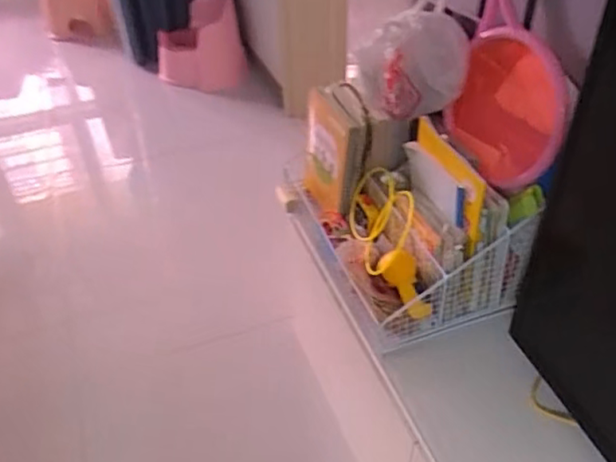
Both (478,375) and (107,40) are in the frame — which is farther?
(107,40)

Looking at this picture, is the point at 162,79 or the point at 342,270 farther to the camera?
the point at 162,79

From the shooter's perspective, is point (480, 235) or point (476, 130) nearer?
point (480, 235)

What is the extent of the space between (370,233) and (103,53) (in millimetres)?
1744

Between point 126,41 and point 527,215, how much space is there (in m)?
1.831

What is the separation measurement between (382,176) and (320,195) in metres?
0.136

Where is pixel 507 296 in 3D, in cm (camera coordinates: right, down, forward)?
(29.4, 9.7, 89.9)

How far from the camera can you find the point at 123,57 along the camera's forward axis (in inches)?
91.62

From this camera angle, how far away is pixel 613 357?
1.009m

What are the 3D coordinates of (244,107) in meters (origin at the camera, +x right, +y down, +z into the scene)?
(-0.214, -0.417, 2.083)

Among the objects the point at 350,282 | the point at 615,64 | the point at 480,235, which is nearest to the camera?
the point at 615,64

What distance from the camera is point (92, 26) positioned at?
7.866 ft

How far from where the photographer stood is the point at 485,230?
0.800m

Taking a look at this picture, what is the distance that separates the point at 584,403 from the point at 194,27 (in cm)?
160.7

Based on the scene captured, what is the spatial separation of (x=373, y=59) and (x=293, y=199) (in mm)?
299

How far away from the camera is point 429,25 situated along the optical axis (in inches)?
35.35

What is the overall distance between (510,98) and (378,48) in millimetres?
204

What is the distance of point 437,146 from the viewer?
840 mm

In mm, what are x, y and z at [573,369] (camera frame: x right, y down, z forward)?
(451, 235, 1034)

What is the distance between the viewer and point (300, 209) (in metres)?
1.107

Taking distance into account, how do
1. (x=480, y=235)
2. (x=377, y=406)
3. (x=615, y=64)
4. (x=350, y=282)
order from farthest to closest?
(x=377, y=406) > (x=350, y=282) > (x=480, y=235) > (x=615, y=64)

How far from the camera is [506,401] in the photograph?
2.726 ft

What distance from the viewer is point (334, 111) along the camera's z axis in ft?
3.384
